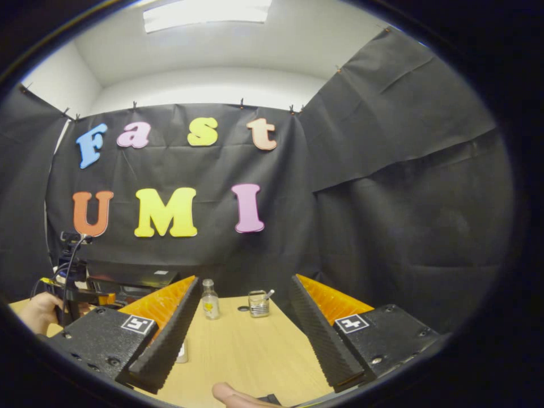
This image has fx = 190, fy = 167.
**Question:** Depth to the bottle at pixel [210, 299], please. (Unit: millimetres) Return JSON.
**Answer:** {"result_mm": 559}

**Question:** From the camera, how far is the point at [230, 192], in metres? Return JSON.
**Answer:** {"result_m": 1.024}

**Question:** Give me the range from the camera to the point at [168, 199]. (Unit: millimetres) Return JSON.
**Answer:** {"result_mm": 886}

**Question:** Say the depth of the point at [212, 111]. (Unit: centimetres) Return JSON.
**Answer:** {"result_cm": 111.6}

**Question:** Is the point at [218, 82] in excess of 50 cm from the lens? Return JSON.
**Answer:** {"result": true}

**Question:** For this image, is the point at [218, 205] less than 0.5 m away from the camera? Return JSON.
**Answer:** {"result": false}

